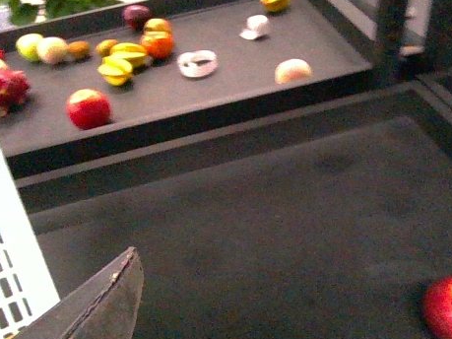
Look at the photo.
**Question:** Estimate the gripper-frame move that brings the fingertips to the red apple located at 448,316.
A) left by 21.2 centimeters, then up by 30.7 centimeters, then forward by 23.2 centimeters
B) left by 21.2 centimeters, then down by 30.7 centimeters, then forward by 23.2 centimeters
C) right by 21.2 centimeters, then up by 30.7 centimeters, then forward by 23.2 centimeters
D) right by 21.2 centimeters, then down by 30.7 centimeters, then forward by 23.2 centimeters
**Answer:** D

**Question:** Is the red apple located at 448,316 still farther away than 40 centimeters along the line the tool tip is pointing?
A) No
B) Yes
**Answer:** A

